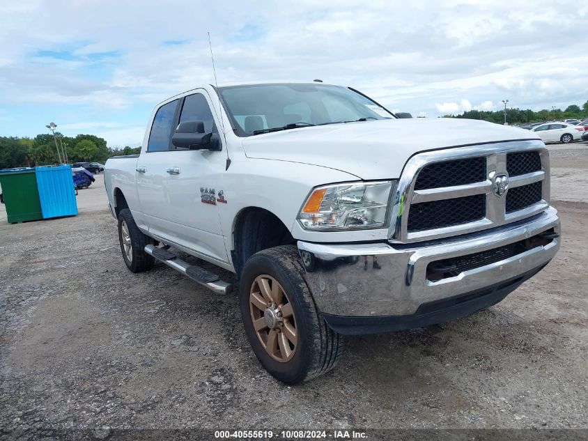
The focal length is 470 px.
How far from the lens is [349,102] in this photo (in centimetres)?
411

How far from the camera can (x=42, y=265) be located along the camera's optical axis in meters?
6.69

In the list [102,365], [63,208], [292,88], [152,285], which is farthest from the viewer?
[63,208]

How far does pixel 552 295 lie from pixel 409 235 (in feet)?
8.16

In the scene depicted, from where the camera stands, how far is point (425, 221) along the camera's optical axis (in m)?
2.36

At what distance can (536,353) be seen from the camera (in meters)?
3.07

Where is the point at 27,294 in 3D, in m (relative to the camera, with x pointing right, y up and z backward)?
(-2.95, -0.82, -5.23)

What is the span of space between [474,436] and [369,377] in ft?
2.44

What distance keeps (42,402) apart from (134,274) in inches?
115

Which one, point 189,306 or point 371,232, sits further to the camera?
point 189,306

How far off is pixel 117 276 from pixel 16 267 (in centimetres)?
196

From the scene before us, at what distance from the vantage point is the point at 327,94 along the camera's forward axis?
413cm

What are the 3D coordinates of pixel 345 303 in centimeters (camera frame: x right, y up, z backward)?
(25, -41, -232)

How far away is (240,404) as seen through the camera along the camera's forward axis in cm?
270

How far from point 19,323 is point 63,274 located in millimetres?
1807

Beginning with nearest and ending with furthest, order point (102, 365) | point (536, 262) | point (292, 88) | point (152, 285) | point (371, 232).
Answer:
point (371, 232)
point (536, 262)
point (102, 365)
point (292, 88)
point (152, 285)

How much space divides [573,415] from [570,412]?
0.03 meters

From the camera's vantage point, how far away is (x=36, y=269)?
6.44m

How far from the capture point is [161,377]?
3071 mm

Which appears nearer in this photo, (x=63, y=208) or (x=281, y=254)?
(x=281, y=254)

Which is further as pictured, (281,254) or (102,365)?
(102,365)

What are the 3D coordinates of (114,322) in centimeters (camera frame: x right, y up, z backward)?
(-158, -90, -417)

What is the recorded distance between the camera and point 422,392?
2.71 meters
